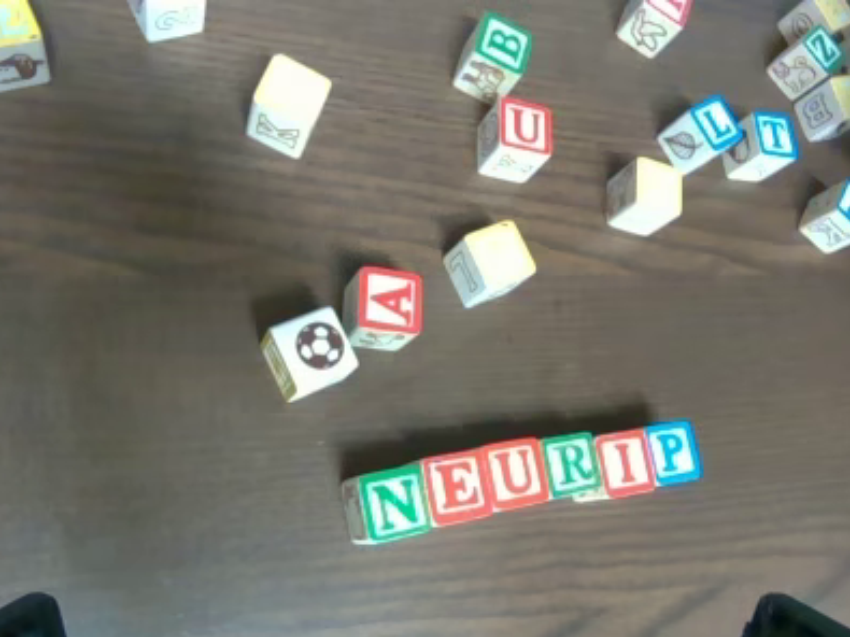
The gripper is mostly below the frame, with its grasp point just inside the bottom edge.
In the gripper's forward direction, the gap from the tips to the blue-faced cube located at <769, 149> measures 37.6 cm.
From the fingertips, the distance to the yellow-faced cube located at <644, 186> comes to 35.1 cm.
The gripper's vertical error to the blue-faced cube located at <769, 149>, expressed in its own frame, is 1.6 cm up.
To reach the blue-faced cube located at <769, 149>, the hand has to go right.
